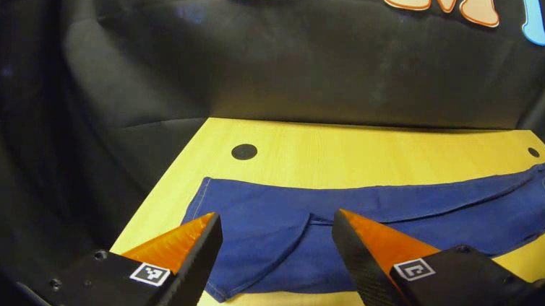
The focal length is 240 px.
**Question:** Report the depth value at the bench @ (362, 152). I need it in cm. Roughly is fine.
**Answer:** Somewhere near 45 cm.

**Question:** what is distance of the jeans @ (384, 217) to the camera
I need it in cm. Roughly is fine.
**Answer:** That's 30 cm.

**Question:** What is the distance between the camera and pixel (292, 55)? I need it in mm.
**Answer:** I'd say 412 mm.

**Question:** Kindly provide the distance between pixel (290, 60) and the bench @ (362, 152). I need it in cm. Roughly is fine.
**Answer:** approx 26 cm

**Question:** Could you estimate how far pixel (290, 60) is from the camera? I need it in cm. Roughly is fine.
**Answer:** 42 cm.

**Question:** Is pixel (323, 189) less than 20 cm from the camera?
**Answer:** No.

